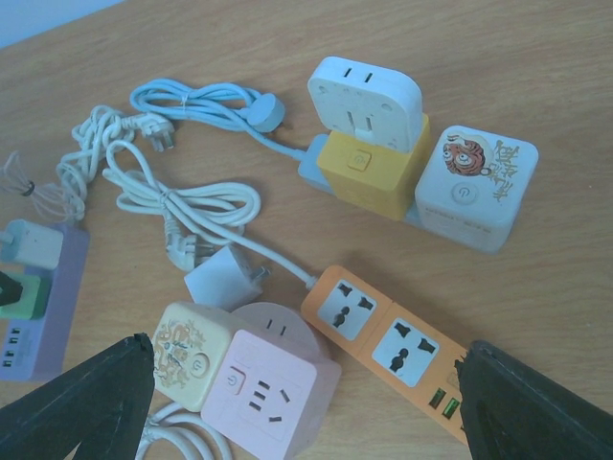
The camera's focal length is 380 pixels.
Q: Does the left side of the frame lie nearer to the purple power strip than the right side does?
A: yes
Q: If this photo were printed on thin paper and viewed through the back against a light, would the white adapter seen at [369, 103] appear to the right or left of the purple power strip?
A: left
Q: A scanner reads this picture one horizontal line at a time, beginning with the bottom line. Which of the white adapter or the purple power strip does it reach first?
A: the purple power strip
Q: If the robot collected items in top-down order as shown in the photo, which of the white adapter or the plug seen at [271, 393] would be collected earlier?
A: the white adapter
Q: In a horizontally flipped copy of this photo, which side of the plug would the white adapter be on: right or left?
A: left
Q: Suppose we store range-from-camera for the plug and the purple power strip. Which gets the maximum of the two ranges, the purple power strip or the plug?
A: the purple power strip
